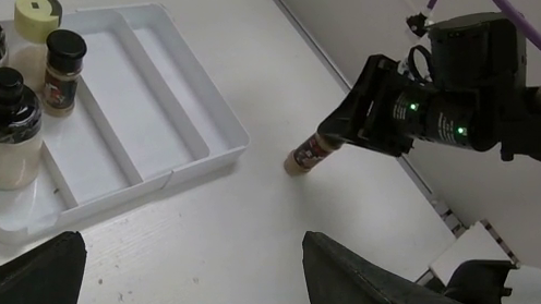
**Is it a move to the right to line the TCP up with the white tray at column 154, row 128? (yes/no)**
no

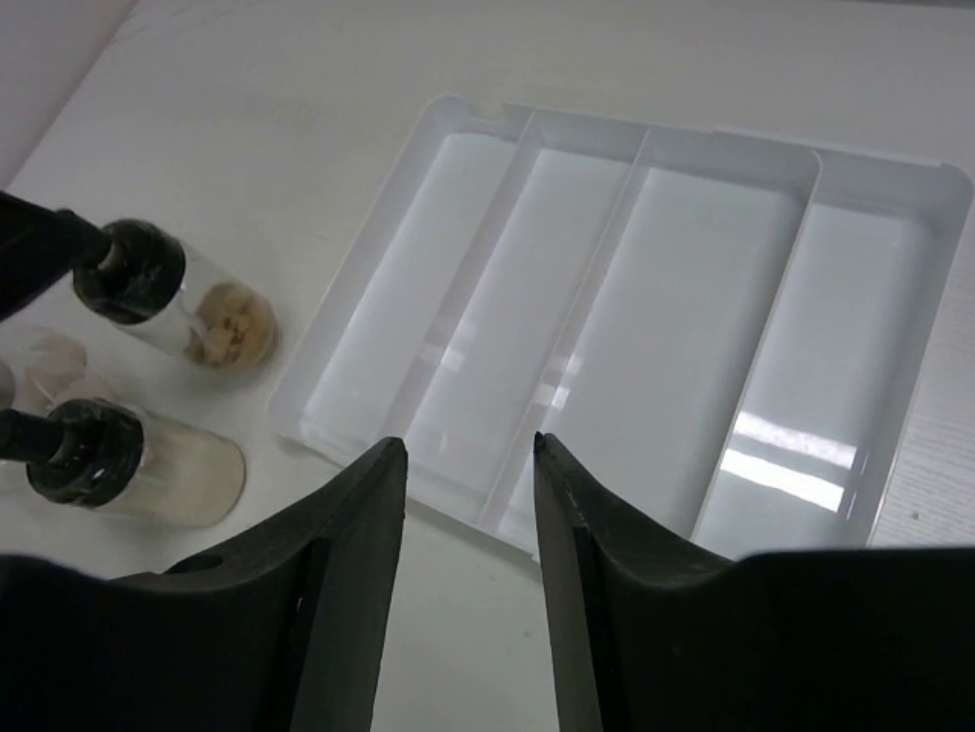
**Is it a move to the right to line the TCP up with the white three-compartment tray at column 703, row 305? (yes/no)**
yes

